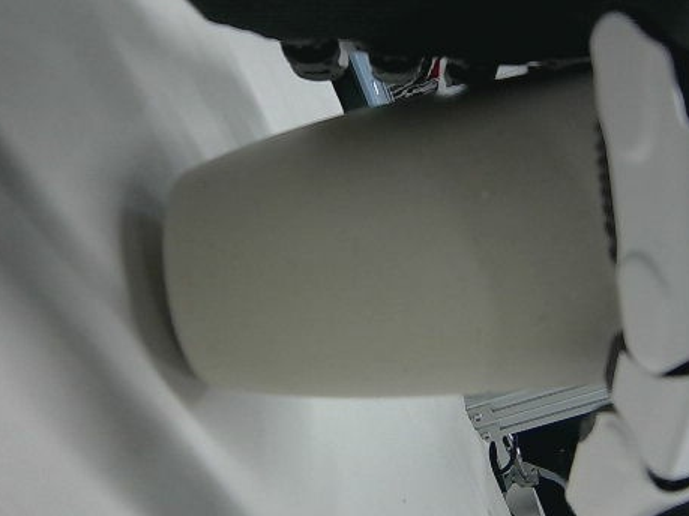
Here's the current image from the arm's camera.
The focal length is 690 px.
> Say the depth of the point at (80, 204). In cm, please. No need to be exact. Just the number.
14
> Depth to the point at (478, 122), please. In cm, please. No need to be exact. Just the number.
12
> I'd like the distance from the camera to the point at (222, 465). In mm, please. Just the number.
169
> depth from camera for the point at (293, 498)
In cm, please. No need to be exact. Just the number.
21
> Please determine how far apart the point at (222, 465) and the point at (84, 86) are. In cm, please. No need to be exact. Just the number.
9
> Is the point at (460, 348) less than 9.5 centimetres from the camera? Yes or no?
No.
